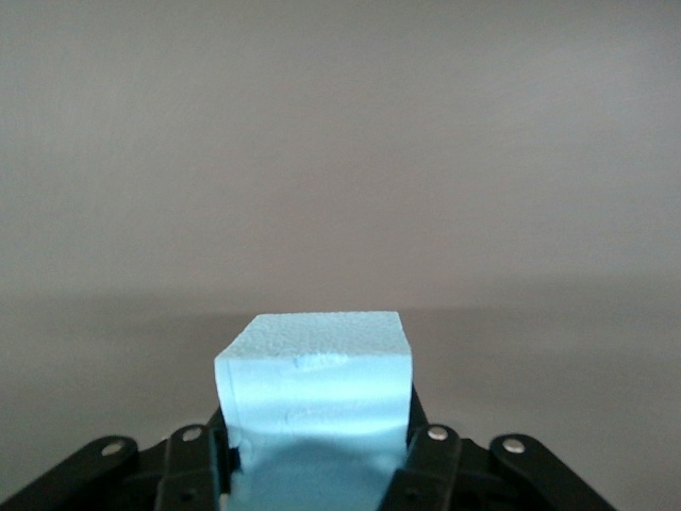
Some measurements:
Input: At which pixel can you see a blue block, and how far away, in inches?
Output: 317,390, 5 inches
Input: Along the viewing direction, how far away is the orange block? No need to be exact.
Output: I can't find the orange block in this picture.
